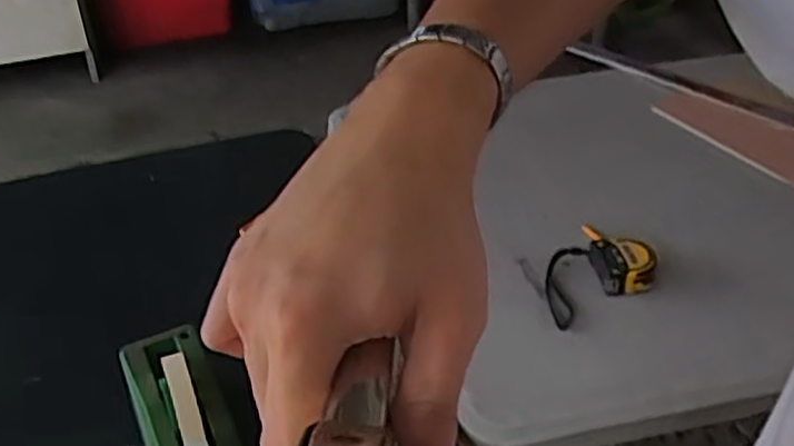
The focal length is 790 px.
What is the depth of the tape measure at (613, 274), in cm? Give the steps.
Edges: (545, 299), (651, 247)
Actual size: about 13.9 cm
Size in pixels = sqrt((651 - 545)^2 + (299 - 247)^2) = 118 px
Distance from the camera = focal length * actual size / size in pixels = 790 * 13.9 / 118 = 93.1 cm
